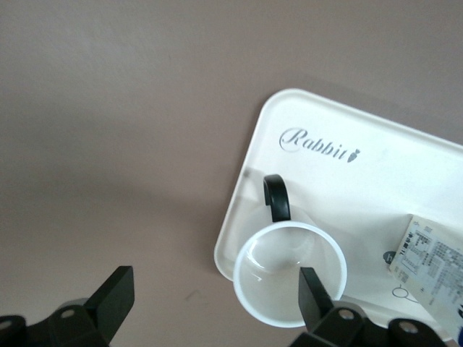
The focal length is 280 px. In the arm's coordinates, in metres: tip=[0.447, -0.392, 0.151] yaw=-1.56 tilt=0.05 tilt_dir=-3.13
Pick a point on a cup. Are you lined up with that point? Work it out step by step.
Cup: at (289, 271)
Spot straight below the gripper: (224, 215)
Gap right in the image ~ 0.073 m
Gap up in the image ~ -0.068 m
Image right, in the arm's axes = (cos(yaw), sin(yaw)) = (cos(-1.56), sin(-1.56)) = (0.011, -1.000)
Image up, in the arm's axes = (-sin(yaw), cos(yaw)) = (1.000, 0.011)
Move = gap right * image right + gap up * image up = 0.073 * (0.011, -1.000) + (-0.068) * (1.000, 0.011) = (-0.067, -0.074) m
Target = tip + move = (0.447, -0.392) + (-0.067, -0.074) = (0.380, -0.466) m
Distance to move = sqrt((-0.067)**2 + (-0.074)**2) = 0.100 m
Lined up (within 0.02 m)? 0.100 >= 0.02, so no
